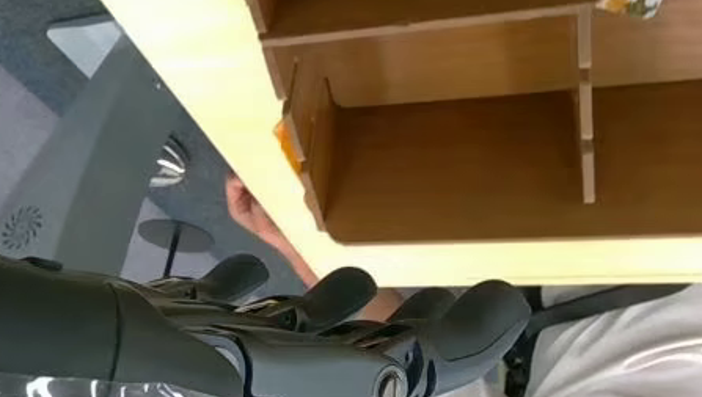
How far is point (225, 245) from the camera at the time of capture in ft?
8.462

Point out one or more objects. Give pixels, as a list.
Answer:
- divided cardboard box [592,143]

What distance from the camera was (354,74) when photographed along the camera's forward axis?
0.270 m

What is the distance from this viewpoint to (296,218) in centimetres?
55.9

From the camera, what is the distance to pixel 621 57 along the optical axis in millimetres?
250

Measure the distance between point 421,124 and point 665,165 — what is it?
0.088 metres

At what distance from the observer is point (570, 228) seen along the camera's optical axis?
0.235 metres

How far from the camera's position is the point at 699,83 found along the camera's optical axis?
25.0cm

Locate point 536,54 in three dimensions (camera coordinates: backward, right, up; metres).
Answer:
(-0.251, 0.068, 0.054)

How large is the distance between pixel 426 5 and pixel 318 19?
0.114 ft

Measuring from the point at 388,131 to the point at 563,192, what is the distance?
7.1 centimetres

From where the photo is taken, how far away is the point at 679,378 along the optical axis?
0.793m

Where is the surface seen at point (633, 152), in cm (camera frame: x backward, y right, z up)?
(-24.3, 9.9, 1.6)

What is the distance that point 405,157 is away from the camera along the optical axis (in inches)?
10.43
